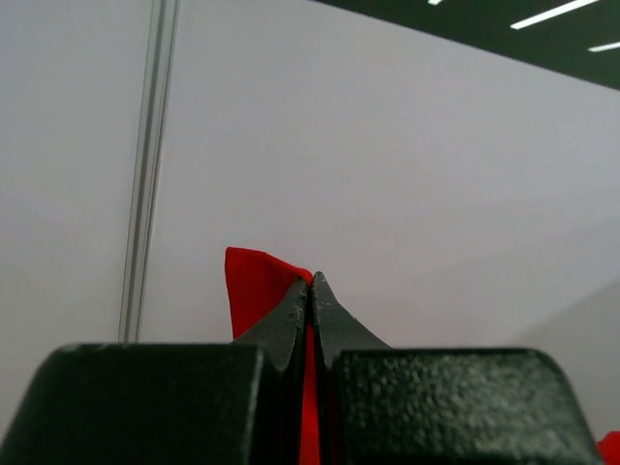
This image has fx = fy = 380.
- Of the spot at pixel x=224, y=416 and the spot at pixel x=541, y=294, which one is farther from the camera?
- Farther: the spot at pixel x=541, y=294
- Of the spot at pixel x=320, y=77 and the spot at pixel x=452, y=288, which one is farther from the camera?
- Farther: the spot at pixel x=452, y=288
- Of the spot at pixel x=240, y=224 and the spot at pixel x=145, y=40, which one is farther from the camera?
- Farther: the spot at pixel x=240, y=224
